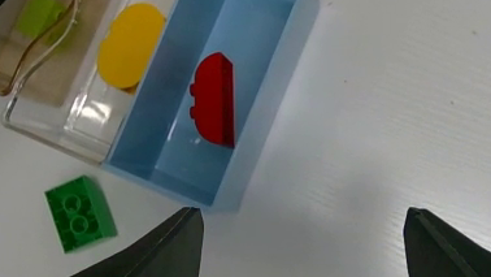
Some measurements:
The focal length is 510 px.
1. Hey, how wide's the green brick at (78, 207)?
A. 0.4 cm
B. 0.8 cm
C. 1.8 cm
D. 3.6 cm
D.
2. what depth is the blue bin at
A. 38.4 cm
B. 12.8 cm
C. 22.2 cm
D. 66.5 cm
A.
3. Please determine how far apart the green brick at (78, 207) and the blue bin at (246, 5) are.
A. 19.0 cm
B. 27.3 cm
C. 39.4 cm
A.
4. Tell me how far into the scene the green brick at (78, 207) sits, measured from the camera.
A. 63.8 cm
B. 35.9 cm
B.
